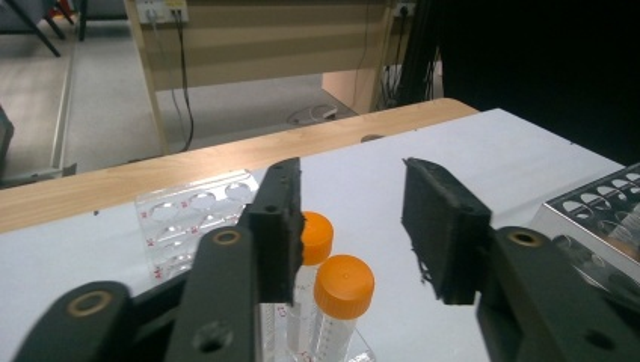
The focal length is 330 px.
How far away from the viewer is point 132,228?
11.15 inches

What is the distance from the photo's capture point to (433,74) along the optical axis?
149.1 centimetres

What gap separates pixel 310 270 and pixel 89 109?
2249mm

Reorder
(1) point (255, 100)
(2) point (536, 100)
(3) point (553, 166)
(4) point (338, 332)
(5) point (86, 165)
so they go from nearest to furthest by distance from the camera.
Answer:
1. (4) point (338, 332)
2. (3) point (553, 166)
3. (2) point (536, 100)
4. (5) point (86, 165)
5. (1) point (255, 100)

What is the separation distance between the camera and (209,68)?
1.381 m

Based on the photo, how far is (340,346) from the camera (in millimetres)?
129

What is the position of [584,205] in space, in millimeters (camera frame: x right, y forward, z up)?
(194, 236, -19)

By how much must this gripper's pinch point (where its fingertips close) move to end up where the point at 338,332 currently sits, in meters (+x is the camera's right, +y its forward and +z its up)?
(-0.003, 0.009, -0.050)

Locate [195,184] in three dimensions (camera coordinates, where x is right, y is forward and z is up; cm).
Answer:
(-8.5, 22.5, -0.3)

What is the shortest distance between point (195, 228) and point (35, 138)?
1942 mm

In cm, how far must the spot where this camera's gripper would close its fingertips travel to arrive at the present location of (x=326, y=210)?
20.7

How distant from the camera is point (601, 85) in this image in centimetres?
87.2

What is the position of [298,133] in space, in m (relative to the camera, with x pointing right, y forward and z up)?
(-0.029, 0.477, 0.068)

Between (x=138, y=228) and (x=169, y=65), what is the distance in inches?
48.05

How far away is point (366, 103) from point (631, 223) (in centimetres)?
175.5

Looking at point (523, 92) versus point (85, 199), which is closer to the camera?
point (85, 199)

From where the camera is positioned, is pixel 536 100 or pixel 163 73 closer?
pixel 536 100

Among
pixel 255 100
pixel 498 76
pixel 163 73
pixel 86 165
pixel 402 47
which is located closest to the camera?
pixel 498 76

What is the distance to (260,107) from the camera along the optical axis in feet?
6.679

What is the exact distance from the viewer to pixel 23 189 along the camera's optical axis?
34.2 cm

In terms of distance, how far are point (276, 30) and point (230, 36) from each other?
206 mm

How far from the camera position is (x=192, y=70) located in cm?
135.6

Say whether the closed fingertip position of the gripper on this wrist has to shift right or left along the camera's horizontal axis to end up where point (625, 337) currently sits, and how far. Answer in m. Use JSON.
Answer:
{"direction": "right", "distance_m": 0.033}

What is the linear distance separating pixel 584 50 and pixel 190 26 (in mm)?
1305

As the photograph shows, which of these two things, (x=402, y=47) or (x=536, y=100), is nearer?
(x=536, y=100)

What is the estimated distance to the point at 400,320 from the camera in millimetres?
231

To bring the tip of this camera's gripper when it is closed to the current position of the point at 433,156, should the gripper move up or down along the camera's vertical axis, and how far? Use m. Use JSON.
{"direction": "up", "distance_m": 0.037}
